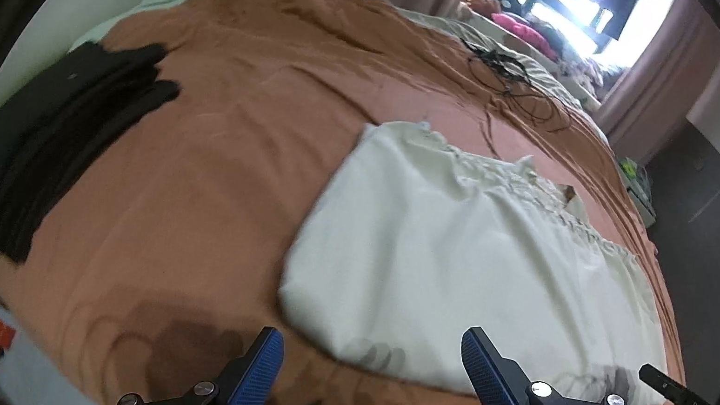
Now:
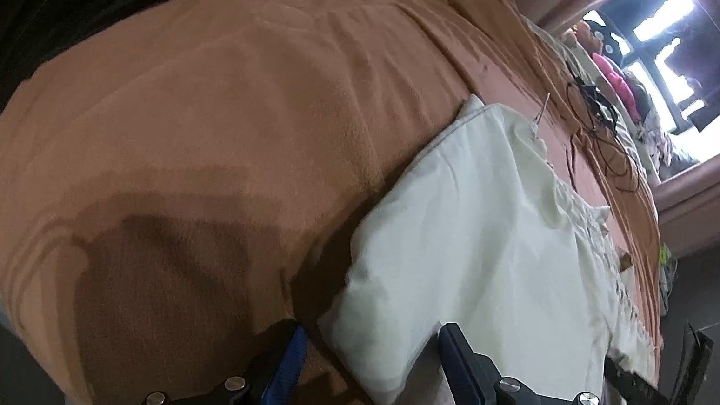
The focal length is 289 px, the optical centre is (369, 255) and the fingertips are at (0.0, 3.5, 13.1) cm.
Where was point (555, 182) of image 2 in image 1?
[460, 160]
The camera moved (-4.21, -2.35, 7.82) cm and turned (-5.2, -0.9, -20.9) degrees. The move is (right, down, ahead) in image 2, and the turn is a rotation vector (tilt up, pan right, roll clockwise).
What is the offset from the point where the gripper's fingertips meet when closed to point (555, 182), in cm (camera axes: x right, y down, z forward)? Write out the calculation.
Match in image 1: (460, 160)
Lens distortion: too large to triangulate
Depth by eye ≈ 25.3 cm
Right of the camera ≈ 19.7 cm
Down from the camera ≈ -7.8 cm
From the fingertips = (right, down, depth) - fingertips = (19.7, -7.8, 25.3) - (0.0, 3.5, 13.1) = (19.7, -11.3, 12.2) cm
Is that point where the fingertips would close? no
